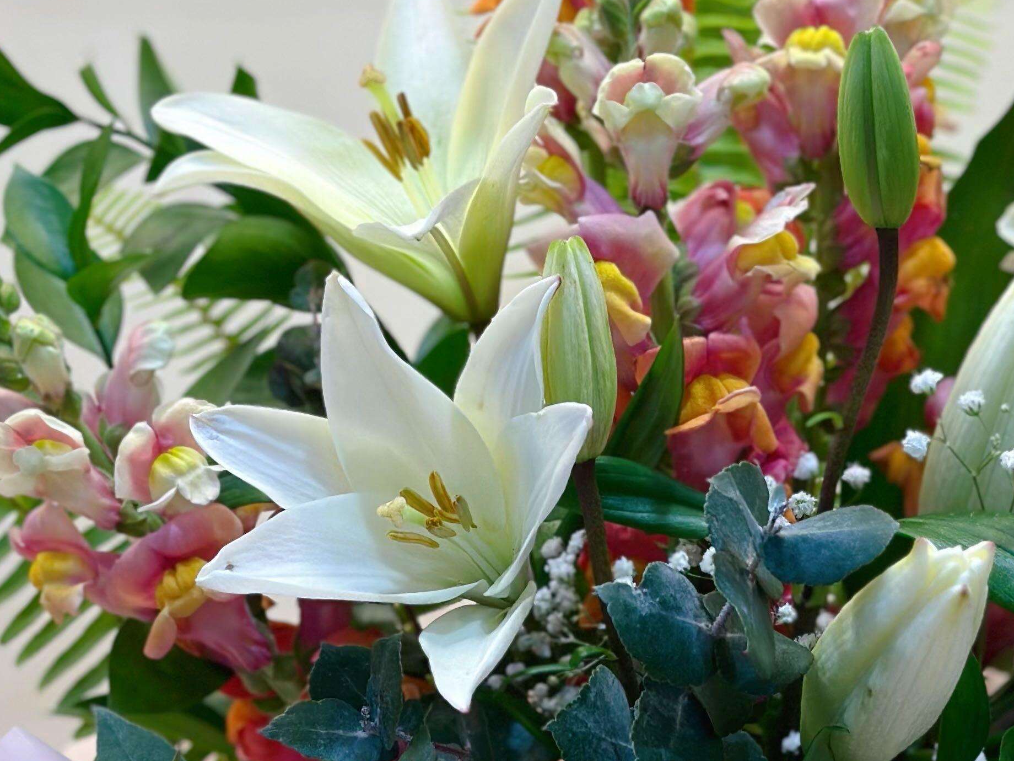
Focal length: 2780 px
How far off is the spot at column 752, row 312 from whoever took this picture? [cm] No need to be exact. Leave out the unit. 84
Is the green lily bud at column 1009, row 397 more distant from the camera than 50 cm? yes
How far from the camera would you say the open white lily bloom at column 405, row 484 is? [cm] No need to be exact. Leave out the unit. 77
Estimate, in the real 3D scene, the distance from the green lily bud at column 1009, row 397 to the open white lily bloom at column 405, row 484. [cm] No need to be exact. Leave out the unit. 19
